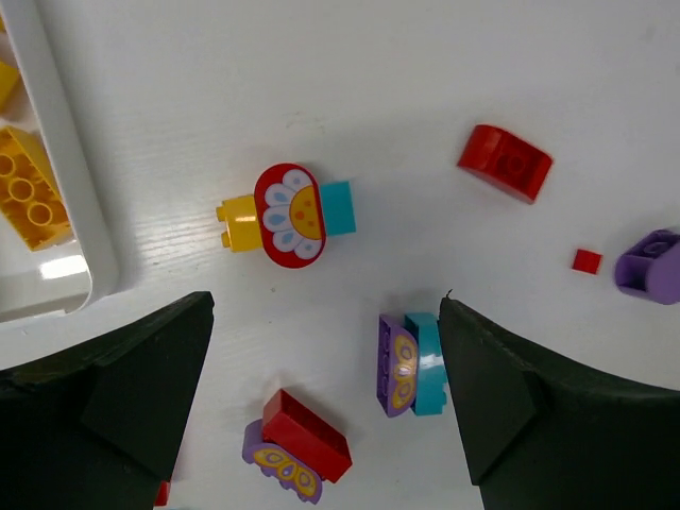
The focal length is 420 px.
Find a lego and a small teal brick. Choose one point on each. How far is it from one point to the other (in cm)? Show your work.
Lego: at (494, 156), depth ≈ 27.8 cm
Small teal brick: at (336, 193), depth ≈ 25.3 cm
Offset in the image plane ≈ 11.0 cm
Depth offset = 27.8 - 25.3 = 2.5 cm
Straight-line distance = √(offset in the image plane² + depth offset²) = √(11.0² + 2.5²) = 11.3 cm
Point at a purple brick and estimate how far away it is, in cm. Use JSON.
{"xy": [648, 270], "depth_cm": 29.4}
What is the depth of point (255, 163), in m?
0.27
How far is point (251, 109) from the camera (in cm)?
26.9
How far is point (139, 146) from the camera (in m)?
0.26
